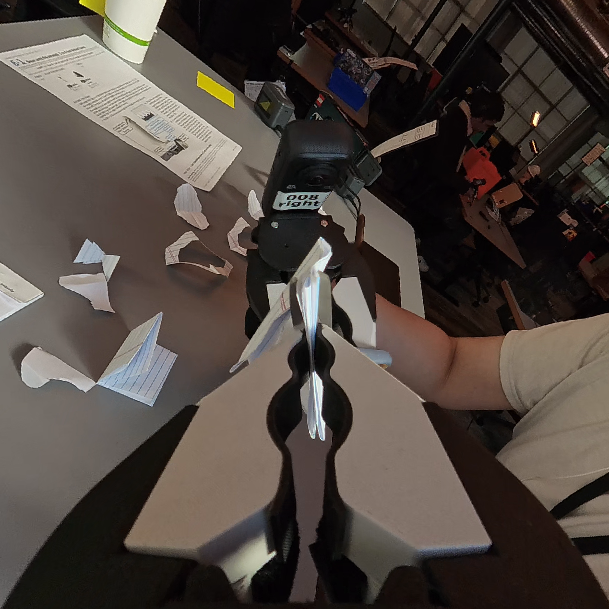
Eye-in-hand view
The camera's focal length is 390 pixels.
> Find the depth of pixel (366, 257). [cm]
Its depth is about 77.0 cm.
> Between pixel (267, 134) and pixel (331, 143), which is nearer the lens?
Pretty sure it's pixel (331, 143).
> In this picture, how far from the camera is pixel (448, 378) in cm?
That's 49.4 cm.
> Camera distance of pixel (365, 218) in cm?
Roughly 89.5 cm.
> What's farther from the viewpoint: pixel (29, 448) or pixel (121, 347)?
Pixel (121, 347) is the farther one.
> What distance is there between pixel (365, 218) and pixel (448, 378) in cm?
Close to 49.1 cm.
